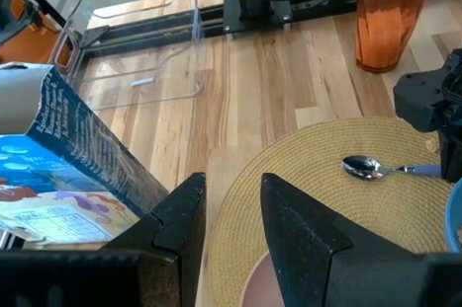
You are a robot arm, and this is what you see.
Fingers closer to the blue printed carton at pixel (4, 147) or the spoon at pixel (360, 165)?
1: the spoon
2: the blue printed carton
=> 2: the blue printed carton
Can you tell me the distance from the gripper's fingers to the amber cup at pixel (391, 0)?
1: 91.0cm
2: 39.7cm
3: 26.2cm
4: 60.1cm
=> 2: 39.7cm
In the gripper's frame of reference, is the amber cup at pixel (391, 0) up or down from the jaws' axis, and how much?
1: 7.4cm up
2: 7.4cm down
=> 1: 7.4cm up
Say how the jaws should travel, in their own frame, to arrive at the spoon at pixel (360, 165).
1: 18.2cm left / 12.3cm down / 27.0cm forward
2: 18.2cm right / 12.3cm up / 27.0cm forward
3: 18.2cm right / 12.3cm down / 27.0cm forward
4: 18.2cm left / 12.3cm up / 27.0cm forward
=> 3: 18.2cm right / 12.3cm down / 27.0cm forward
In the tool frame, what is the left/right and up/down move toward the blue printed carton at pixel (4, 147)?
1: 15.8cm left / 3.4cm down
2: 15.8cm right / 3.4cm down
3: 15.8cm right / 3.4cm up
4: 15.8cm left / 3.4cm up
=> 1: 15.8cm left / 3.4cm down
